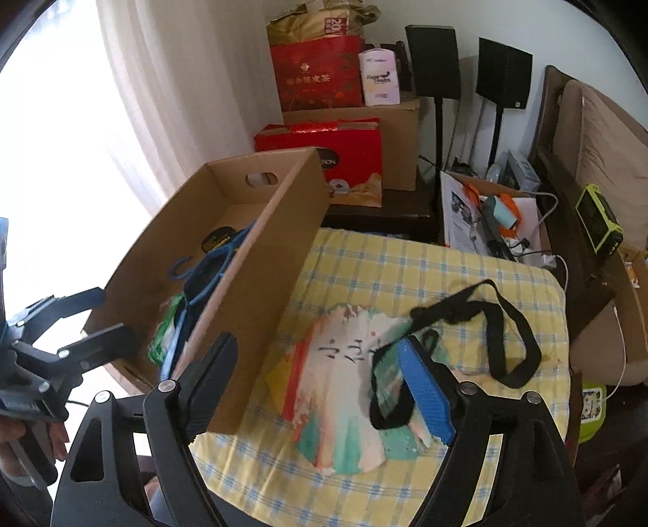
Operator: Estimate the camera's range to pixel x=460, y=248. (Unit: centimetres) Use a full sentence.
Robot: Pixel x=460, y=248 sits 50.0 centimetres from the camera.
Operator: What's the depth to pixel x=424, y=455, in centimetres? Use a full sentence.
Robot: Looking through the camera, pixel x=424, y=455 is about 17.6 centimetres away.
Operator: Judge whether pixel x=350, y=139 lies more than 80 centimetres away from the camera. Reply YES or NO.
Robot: NO
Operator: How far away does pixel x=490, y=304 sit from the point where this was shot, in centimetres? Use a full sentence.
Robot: The estimated depth of pixel x=490, y=304 from the camera is 24.7 centimetres.
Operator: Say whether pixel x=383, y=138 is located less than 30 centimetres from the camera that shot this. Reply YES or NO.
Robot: NO
